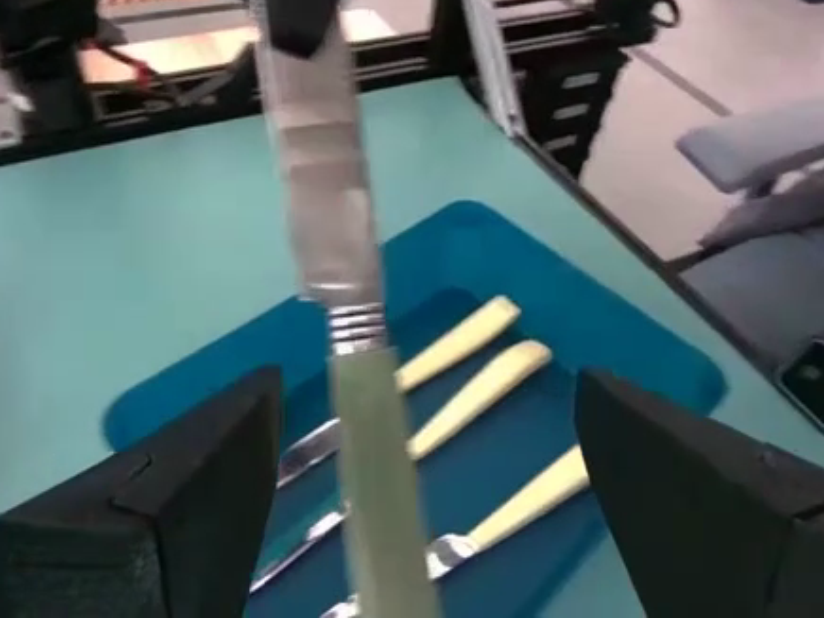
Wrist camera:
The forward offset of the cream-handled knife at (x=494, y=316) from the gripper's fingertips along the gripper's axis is 259mm.
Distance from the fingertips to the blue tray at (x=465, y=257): 302mm.
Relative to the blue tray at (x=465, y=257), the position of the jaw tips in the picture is lower.
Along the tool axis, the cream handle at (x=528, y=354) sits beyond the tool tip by 233mm.
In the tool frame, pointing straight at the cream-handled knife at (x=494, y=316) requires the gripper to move down.
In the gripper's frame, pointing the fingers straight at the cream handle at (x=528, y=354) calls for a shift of 80mm to the right and 109mm down.
